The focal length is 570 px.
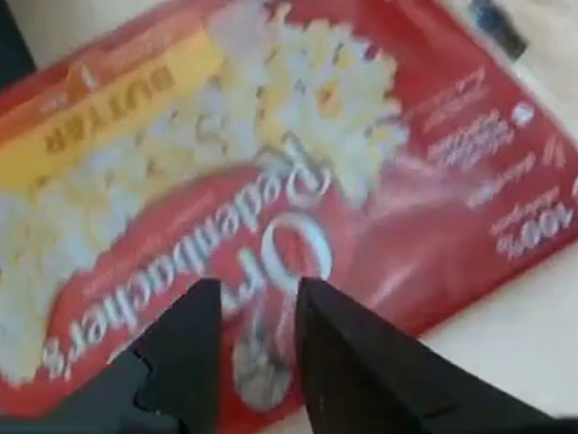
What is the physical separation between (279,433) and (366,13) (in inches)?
4.05

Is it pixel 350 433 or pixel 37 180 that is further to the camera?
pixel 37 180

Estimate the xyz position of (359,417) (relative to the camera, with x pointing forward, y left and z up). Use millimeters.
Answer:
(85, -10, -29)

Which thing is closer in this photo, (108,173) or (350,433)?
(350,433)

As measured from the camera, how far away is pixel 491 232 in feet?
0.422

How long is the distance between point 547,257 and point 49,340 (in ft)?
0.363

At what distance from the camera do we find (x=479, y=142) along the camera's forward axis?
135mm

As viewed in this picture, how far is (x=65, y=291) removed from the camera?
12.7 cm

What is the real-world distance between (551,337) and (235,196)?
2.86 inches

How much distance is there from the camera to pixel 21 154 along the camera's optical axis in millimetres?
138

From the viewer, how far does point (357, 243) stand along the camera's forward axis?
12.9 centimetres

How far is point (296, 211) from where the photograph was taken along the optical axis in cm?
13.1

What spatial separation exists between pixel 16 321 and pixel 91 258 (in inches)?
0.90

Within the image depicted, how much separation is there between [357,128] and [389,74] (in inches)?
0.64

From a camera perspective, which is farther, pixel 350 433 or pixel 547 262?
pixel 547 262

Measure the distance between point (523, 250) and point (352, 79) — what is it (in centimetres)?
5.4

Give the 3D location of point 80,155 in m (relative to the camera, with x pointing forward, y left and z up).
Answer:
(0.137, 0.053, 0.015)

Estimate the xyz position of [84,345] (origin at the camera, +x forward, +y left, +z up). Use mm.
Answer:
(123, 46, -29)

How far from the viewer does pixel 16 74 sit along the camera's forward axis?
0.158 metres

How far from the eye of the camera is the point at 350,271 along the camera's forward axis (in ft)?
0.416

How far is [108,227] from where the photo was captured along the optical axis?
0.132 m
